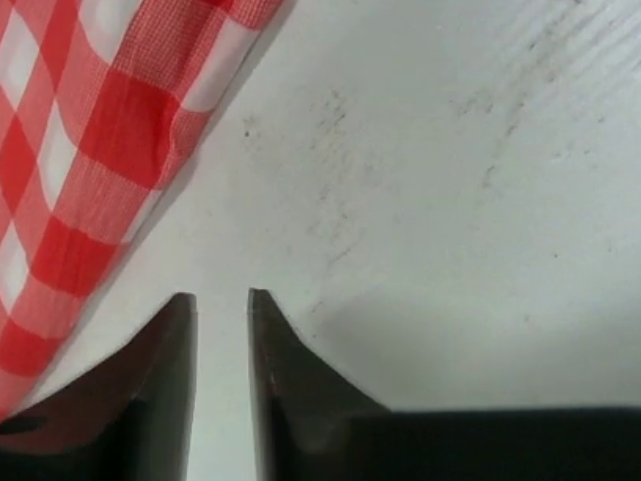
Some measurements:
L/R offset from the gripper to the red-and-white checkered cloth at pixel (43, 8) = Left 71 mm
the red-and-white checkered cloth forward distance from tips along the gripper's axis = 135 mm
